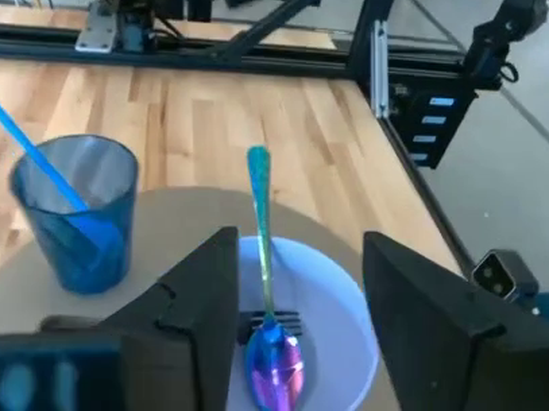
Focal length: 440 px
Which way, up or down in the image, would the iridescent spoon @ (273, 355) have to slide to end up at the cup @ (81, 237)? Up.
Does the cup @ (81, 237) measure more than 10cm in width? Nope.
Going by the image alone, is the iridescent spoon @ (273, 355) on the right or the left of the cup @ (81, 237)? Right.
